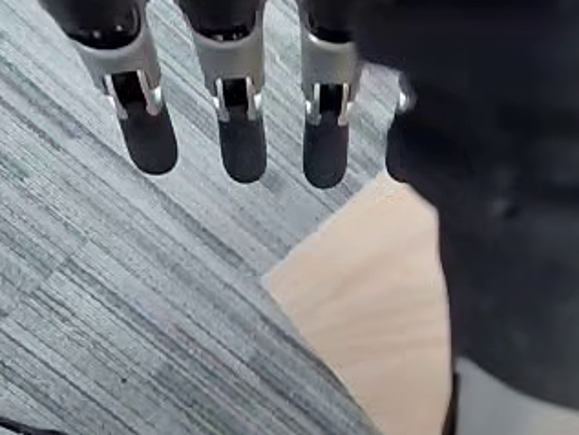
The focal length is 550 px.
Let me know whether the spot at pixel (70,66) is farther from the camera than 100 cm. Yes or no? No.
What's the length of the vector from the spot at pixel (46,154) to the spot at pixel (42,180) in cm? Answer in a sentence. The direct distance between the spot at pixel (46,154) and the spot at pixel (42,180) works out to 3.3 cm.
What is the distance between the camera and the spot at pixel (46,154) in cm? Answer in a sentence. From the viewpoint of this photo, the spot at pixel (46,154) is 65.2 cm away.
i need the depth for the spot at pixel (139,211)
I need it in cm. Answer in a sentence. The spot at pixel (139,211) is at a depth of 66.5 cm.
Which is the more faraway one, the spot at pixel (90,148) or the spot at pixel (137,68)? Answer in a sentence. In this photo, of the spot at pixel (90,148) and the spot at pixel (137,68), the more distant one is the spot at pixel (90,148).
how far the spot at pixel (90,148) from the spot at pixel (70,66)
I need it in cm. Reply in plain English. Straight-line distance, the spot at pixel (90,148) to the spot at pixel (70,66): 11.1 cm.
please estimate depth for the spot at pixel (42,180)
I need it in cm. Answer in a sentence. As far as I can tell, the spot at pixel (42,180) is 63.8 cm from the camera.
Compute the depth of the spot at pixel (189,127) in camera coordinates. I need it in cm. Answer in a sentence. Relative to the camera, the spot at pixel (189,127) sits at a depth of 73.4 cm.
